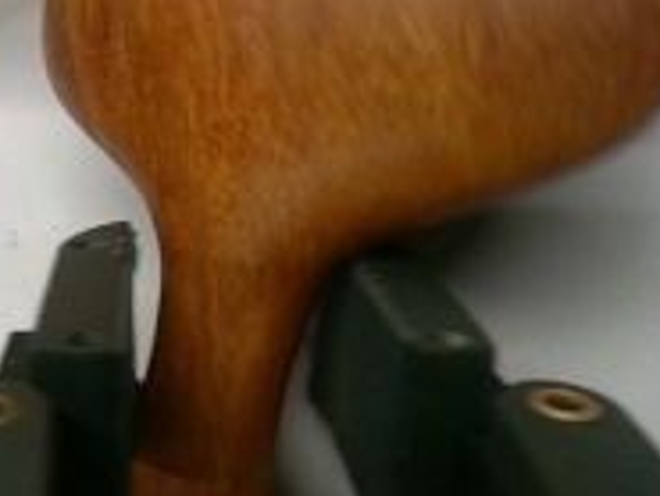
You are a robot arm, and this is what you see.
**Question:** Quick one: depth of the point at x=287, y=51 (meters)?
**Answer:** 0.08 m

**Question:** Which sits closer to the camera, the point at x=58, y=165 or the brush at x=383, y=37, in this frame?
**Answer:** the brush at x=383, y=37

**Question:** Q: distance between the brush at x=383, y=37 and the point at x=354, y=212 (meters)?
**Answer:** 0.02 m

**Question:** how far apart the point at x=205, y=476 and the point at x=504, y=369
Report lengths in meters.
**Answer:** 0.04 m

**Question:** Is the point at x=80, y=369 more in the foreground than the point at x=390, y=244? Write 1 for yes and 0 for no.
**Answer:** 1

**Question:** Is the point at x=504, y=369 or is the point at x=354, y=212 the farther one from the camera?
**Answer:** the point at x=504, y=369

